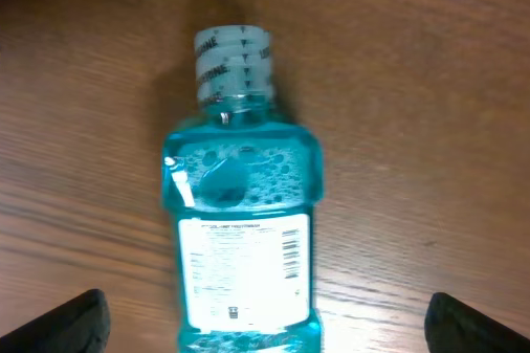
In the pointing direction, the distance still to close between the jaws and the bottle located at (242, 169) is 0.056 m.
